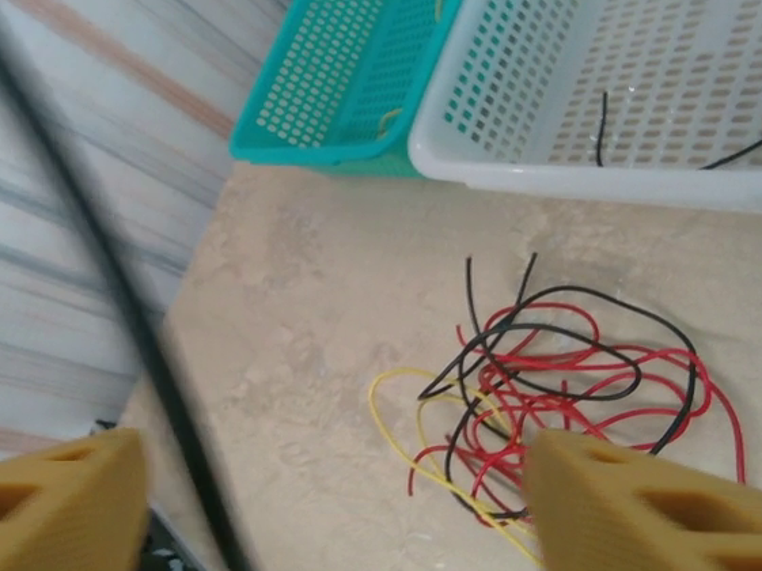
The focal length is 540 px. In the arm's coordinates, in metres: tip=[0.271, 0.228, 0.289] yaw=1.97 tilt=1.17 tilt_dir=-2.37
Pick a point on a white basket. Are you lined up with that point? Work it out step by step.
White basket: pixel (568, 19)
Going straight down, the gripper lands at: (702, 546)
Gap right in the picture ≈ 0.030 m (measured parallel to the ground, though from here the point appears left of the landing spot)
Gap up in the picture ≈ 0.368 m
Picture right, in the arm's axes = (cos(yaw), sin(yaw)) = (cos(1.97), sin(1.97)) = (-0.389, 0.921)
Picture up, in the arm's axes = (-sin(yaw), cos(yaw)) = (-0.921, -0.389)
Move = gap right × picture right + gap up × picture up = 0.030 × (-0.389, 0.921) + 0.368 × (-0.921, -0.389) = (-0.351, -0.116) m
Goal = tip + move = (0.271, 0.228) + (-0.351, -0.116) = (-0.080, 0.112) m
Length of the move = √((-0.351)² + (-0.116)²) = 0.370 m
Lined up (within 0.02 m)? 0.370 ≥ 0.02, so no
